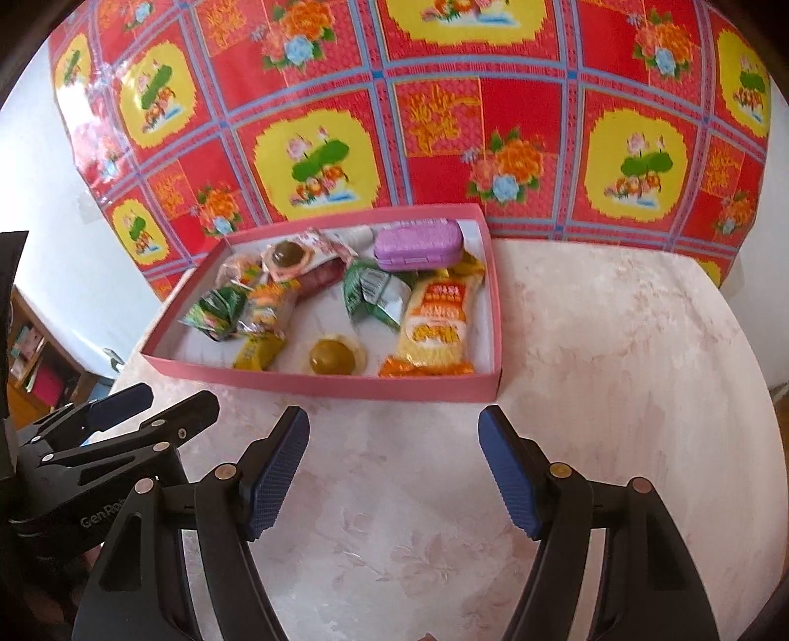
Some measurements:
From where this photo was taken, how far away is the purple tin at (431, 243)? Tell me briefly.
Around 179 mm.

Compute the depth of the box at (179, 350) in camera coordinates. Tell me briefly.
Around 230 mm.

What's the real length of the purple tin at (431, 243), longest dimension? Tell me briefly.
Around 56 mm long.

